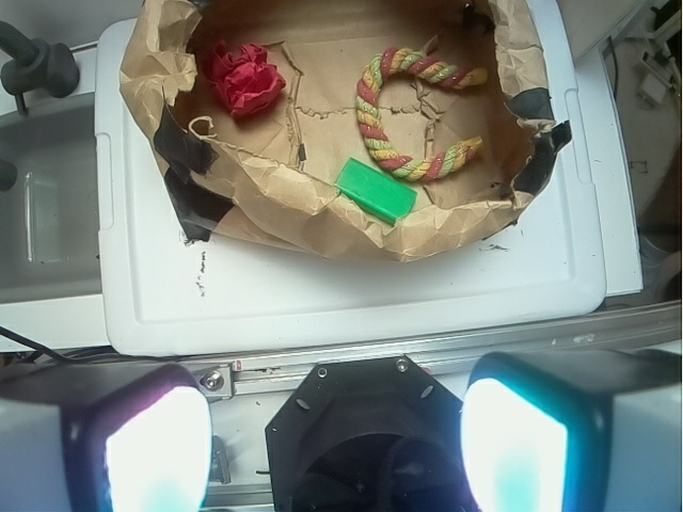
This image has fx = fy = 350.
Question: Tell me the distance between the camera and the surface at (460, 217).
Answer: 0.174 m

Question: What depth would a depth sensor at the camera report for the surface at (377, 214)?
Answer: 0.275 m

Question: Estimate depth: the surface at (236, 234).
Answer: 0.262 m

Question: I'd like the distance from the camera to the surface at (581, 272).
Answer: 0.283 m

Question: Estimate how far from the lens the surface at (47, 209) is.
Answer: 0.312 m

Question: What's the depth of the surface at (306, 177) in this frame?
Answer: 0.169 m

